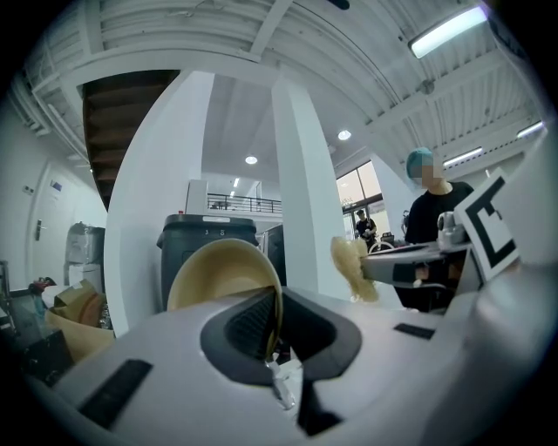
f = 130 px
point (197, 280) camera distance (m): 0.126
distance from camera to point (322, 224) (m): 0.501
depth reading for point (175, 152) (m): 0.861
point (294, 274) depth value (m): 0.584
